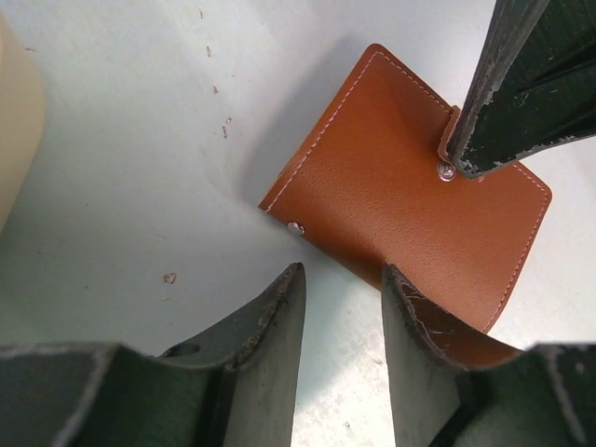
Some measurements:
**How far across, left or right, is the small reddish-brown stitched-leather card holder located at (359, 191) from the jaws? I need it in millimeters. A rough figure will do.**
right by 6

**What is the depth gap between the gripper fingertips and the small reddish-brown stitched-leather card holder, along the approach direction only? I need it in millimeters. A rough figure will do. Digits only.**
21

